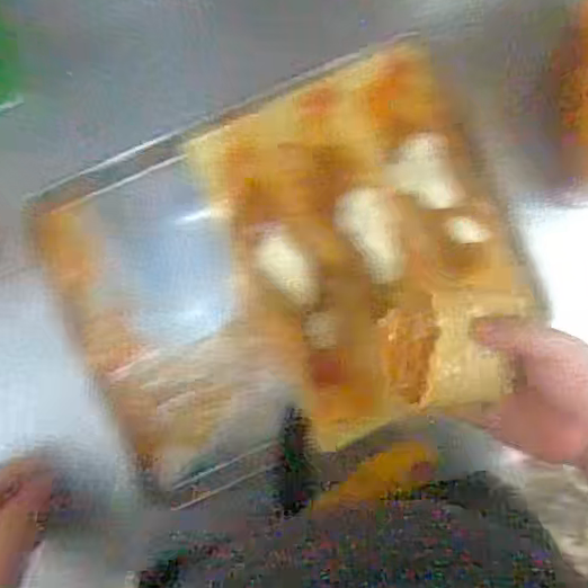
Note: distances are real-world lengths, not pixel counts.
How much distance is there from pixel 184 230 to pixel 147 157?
7.0 centimetres

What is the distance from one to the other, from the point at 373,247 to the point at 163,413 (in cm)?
22.9

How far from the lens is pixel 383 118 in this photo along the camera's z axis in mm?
594

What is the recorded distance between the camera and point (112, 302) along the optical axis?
588 mm

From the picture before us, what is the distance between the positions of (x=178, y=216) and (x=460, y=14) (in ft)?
1.091

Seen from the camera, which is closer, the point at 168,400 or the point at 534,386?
the point at 534,386

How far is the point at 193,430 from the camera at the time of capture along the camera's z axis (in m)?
0.581

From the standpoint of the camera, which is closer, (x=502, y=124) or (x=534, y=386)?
(x=534, y=386)

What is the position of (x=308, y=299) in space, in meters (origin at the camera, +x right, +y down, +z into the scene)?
(0.013, 0.004, 0.592)

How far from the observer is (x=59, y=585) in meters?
0.513

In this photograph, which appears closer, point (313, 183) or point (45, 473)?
point (45, 473)

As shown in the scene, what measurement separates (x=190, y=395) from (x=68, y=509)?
129 millimetres

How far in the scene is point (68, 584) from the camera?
0.515 m

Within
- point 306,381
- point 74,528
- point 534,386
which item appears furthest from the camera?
point 306,381

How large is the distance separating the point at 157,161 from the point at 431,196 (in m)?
0.241

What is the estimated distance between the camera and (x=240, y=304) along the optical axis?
0.595 metres

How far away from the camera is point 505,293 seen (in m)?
0.590

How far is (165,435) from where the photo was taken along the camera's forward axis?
22.71 inches

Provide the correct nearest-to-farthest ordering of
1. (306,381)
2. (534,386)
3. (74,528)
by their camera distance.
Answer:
(534,386)
(74,528)
(306,381)

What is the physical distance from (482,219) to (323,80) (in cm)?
18.4

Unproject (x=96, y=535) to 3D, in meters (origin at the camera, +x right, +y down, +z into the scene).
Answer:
(-0.155, 0.190, 0.539)

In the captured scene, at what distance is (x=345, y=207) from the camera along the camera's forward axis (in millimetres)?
579

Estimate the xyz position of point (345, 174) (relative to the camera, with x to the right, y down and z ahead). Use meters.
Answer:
(0.046, -0.107, 0.596)
